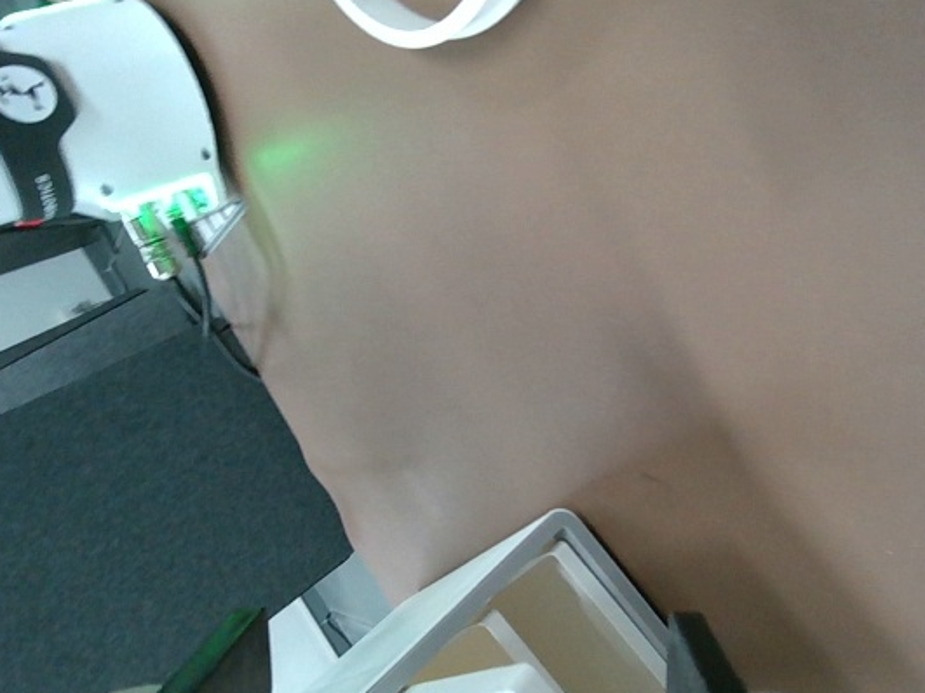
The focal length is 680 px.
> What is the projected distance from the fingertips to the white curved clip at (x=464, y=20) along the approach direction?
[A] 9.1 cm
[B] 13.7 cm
B
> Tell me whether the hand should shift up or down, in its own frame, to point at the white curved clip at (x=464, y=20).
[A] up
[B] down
A
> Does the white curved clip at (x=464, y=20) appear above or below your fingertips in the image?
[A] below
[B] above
B
